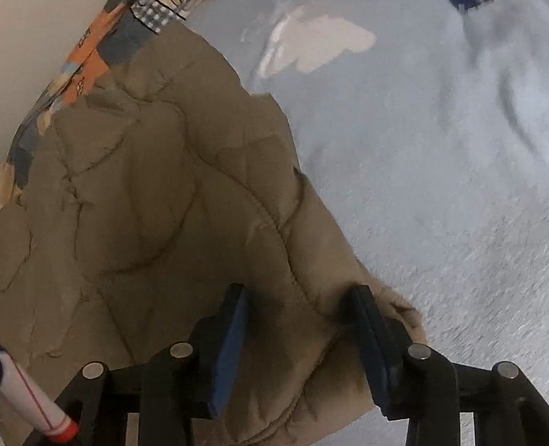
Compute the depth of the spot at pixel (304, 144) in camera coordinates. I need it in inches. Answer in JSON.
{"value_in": 9.2}

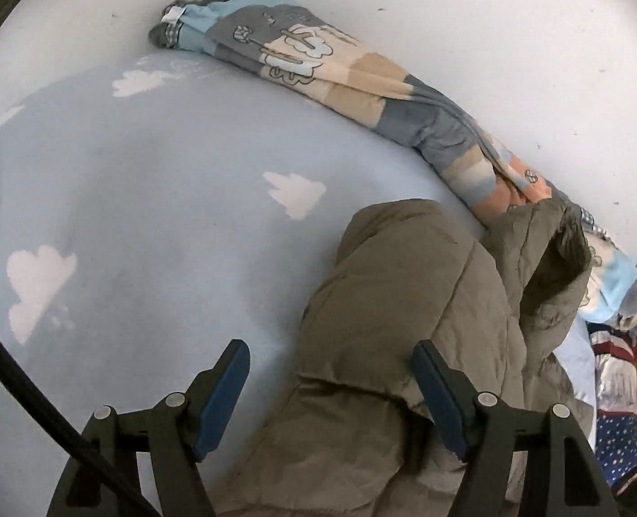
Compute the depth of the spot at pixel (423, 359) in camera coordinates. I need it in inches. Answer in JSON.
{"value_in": 4.0}

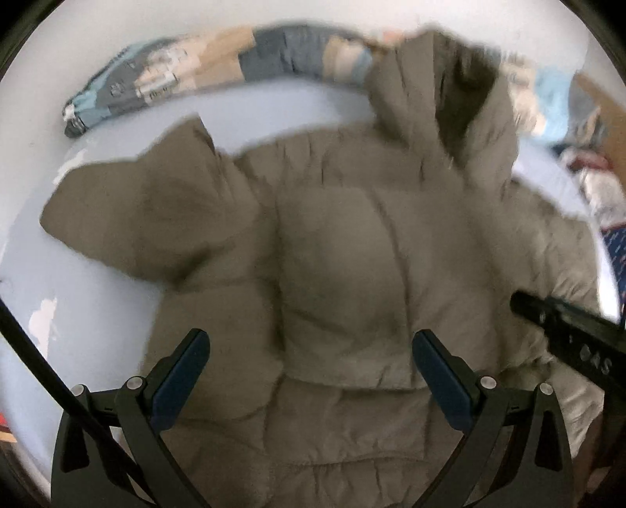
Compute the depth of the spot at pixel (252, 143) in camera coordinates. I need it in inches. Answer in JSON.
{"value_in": 10.9}

